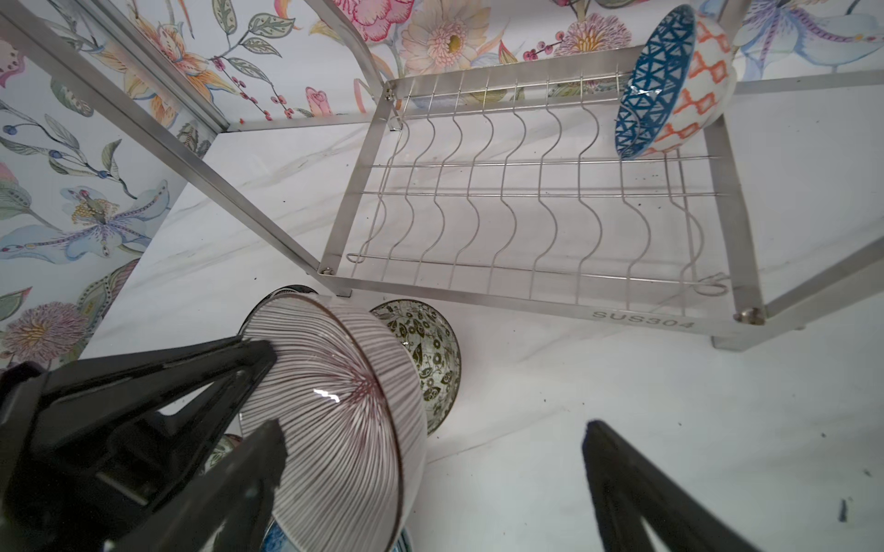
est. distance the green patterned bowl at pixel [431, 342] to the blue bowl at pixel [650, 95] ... 328 millimeters
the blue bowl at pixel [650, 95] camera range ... 318 millimeters
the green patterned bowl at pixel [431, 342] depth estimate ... 310 millimeters
